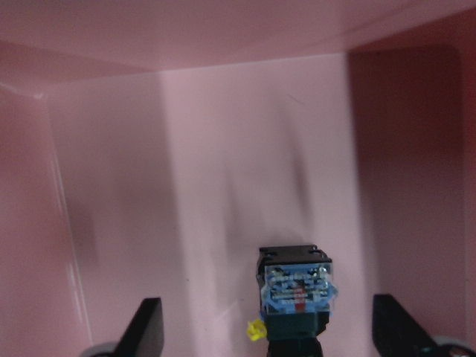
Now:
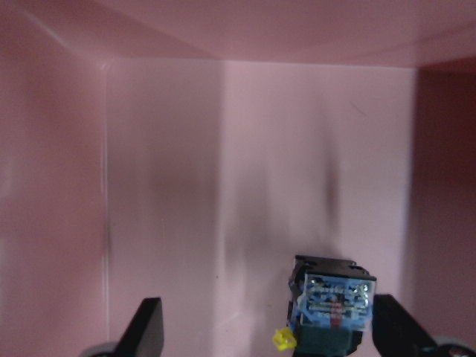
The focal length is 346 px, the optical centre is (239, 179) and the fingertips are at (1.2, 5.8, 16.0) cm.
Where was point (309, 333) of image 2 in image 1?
[277, 321]
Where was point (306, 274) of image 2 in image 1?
[265, 265]
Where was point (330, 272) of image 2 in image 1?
[288, 260]
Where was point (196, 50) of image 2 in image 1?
[128, 67]
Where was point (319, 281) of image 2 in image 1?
[279, 270]
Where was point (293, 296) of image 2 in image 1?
[259, 288]
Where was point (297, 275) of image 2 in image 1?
[259, 268]
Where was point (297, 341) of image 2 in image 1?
[267, 330]
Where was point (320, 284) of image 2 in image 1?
[281, 273]
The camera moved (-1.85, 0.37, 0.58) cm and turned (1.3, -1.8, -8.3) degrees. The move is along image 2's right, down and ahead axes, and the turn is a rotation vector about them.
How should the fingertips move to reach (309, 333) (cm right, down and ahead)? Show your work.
Match in image 1: (277, 321)
Lens distortion: small
Corrected for the turn = (277, 321) rotated by (-1.3, 1.8, 8.3) degrees = (267, 336)
Disparity in x = 267 − 309 = -42 px
Pixels from centre = 267 − 239 = 28 px
Depth = (focal length × move right − pixels from centre × move ahead) ÷ disparity = (346 × (-1.85) − 28 × 0.58) ÷ (-42) = (-640.1 − 16.24) ÷ (-42) = -656.34 ÷ (-42) = 15.6 cm
Right of the camera = (x − centre x) × depth ÷ focal length = (309 − 239) × 15.6 ÷ 346 = 3.2 cm
Down from the camera = (y − centre y) × depth ÷ focal length = (333 − 179) × 15.6 ÷ 346 = 6.9 cm
Offset = (right, down, depth) − fingertips = (3.2, 6.9, 15.6) − (1.2, 5.8, 16.0) = (2.0, 1.1, -0.4) cm
If I closed now, would that point be between the fingertips? maybe
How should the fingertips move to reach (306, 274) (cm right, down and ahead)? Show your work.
Match in image 1: (265, 265)
Lens distortion: small
Corrected for the turn = (265, 265) rotated by (-1.3, 1.8, 8.3) degrees = (263, 277)
Disparity in x = 263 − 306 = -43 px
Pixels from centre = 263 − 239 = 24 px
Depth = (focal length × move right − pixels from centre × move ahead) ÷ disparity = (346 × (-1.85) − 24 × 0.58) ÷ (-43) = (-640.1 − 13.92) ÷ (-43) = -654.02 ÷ (-43) = 15.2 cm
Right of the camera = (x − centre x) × depth ÷ focal length = (306 − 239) × 15.2 ÷ 346 = 2.9 cm
Down from the camera = (y − centre y) × depth ÷ focal length = (274 − 179) × 15.2 ÷ 346 = 4.2 cm
Offset = (right, down, depth) − fingertips = (2.9, 4.2, 15.2) − (1.2, 5.8, 16.0) = (1.7, -1.6, -0.8) cm
If I closed now, would that point be between the fingertips? maybe
